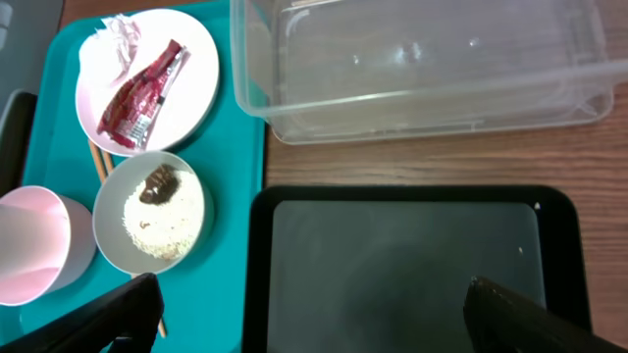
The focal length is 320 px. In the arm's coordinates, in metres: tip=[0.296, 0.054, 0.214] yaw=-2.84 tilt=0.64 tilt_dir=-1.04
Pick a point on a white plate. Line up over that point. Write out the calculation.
White plate: at (164, 25)
Where the gripper would land: (349, 255)
Gap right in the image ~ -0.218 m
Gap up in the image ~ 0.268 m
Image right, in the arm's axes = (cos(yaw), sin(yaw)) = (cos(-2.84), sin(-2.84)) = (-0.955, -0.297)
Image up, in the arm's axes = (-sin(yaw), cos(yaw)) = (0.297, -0.955)
Move = gap right * image right + gap up * image up = -0.218 * (-0.955, -0.297) + 0.268 * (0.297, -0.955) = (0.288, -0.191) m
New position = tip + move = (0.296, 0.054) + (0.288, -0.191) = (0.584, -0.137) m
Distance to move = sqrt(0.288**2 + (-0.191)**2) = 0.346 m
Already lined up (within 0.02 m)? 0.346 >= 0.02, so no
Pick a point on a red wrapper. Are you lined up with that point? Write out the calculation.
Red wrapper: at (131, 111)
Where the gripper would land: (349, 255)
Gap right in the image ~ -0.245 m
Gap up in the image ~ 0.158 m
Image right, in the arm's axes = (cos(yaw), sin(yaw)) = (cos(-2.84), sin(-2.84)) = (-0.955, -0.297)
Image up, in the arm's axes = (-sin(yaw), cos(yaw)) = (0.297, -0.955)
Move = gap right * image right + gap up * image up = -0.245 * (-0.955, -0.297) + 0.158 * (0.297, -0.955) = (0.281, -0.078) m
New position = tip + move = (0.296, 0.054) + (0.281, -0.078) = (0.577, -0.024) m
Distance to move = sqrt(0.281**2 + (-0.078)**2) = 0.292 m
Lined up (within 0.02 m)? 0.292 >= 0.02, so no
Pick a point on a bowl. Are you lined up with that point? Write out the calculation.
Bowl: at (125, 256)
Where the gripper would land: (349, 255)
Gap right in the image ~ -0.225 m
Gap up in the image ~ -0.003 m
Image right, in the arm's axes = (cos(yaw), sin(yaw)) = (cos(-2.84), sin(-2.84)) = (-0.955, -0.297)
Image up, in the arm's axes = (-sin(yaw), cos(yaw)) = (0.297, -0.955)
Move = gap right * image right + gap up * image up = -0.225 * (-0.955, -0.297) + (-0.003) * (0.297, -0.955) = (0.214, 0.070) m
New position = tip + move = (0.296, 0.054) + (0.214, 0.070) = (0.510, 0.124) m
Distance to move = sqrt(0.214**2 + 0.070**2) = 0.225 m
Lined up (within 0.02 m)? 0.225 >= 0.02, so no
